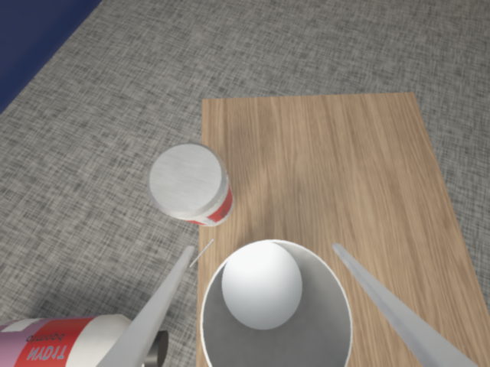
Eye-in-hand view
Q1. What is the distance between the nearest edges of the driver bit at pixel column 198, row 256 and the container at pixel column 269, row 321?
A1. About 3.0 cm

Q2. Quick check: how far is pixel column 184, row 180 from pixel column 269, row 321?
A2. About 20.1 cm

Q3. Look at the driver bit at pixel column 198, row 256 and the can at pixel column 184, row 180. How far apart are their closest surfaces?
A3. About 1.6 cm

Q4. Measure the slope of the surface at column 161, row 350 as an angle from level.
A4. About 90 degrees

